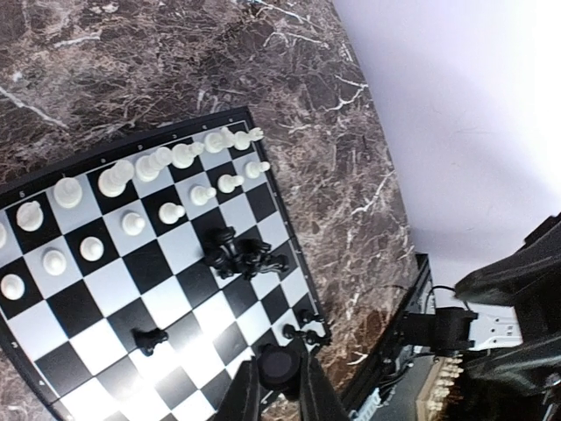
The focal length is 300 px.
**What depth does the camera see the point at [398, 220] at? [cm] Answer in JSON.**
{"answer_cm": 54.9}

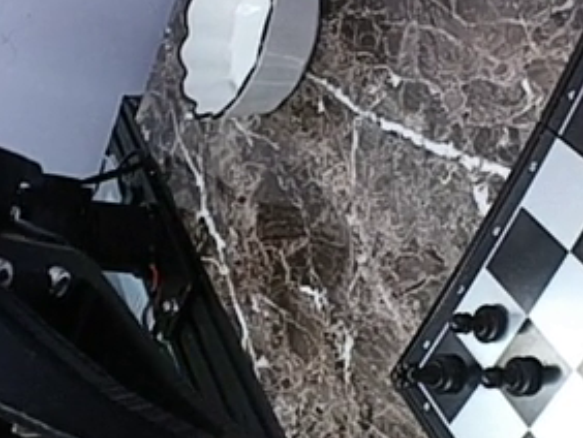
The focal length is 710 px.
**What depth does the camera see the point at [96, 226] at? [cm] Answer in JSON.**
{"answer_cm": 58.7}

